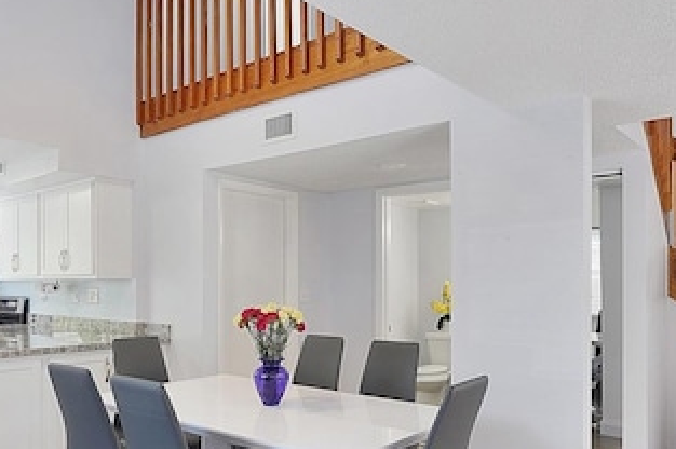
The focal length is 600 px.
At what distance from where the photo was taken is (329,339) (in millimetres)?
3602

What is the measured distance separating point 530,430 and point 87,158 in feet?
12.1

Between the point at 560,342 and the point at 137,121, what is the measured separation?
3.77m

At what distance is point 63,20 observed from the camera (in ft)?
15.2

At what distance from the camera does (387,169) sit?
4.46 metres

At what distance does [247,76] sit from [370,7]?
246 cm

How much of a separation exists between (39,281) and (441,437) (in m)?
4.90

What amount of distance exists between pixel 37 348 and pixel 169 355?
1.04 metres

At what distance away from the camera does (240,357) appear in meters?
4.75

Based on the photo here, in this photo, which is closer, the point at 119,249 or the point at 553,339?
the point at 553,339

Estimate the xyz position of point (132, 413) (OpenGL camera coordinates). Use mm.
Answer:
(-743, -686, -2065)

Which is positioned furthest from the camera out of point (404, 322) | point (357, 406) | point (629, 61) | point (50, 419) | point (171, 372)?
point (404, 322)

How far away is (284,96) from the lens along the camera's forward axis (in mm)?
3966

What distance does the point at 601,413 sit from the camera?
500cm

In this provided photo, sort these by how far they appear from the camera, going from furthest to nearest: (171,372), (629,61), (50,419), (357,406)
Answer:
1. (171,372)
2. (50,419)
3. (357,406)
4. (629,61)

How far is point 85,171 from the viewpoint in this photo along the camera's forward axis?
15.1ft

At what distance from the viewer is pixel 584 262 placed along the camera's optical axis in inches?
108

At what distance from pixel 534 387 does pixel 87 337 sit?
3.75m

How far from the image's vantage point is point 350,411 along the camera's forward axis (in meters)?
2.70

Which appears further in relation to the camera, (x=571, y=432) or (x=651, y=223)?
(x=651, y=223)

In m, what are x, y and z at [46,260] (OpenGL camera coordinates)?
(-2.50, -0.32, -5.01)

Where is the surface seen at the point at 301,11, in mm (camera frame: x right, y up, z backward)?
(-245, 1334, -3986)
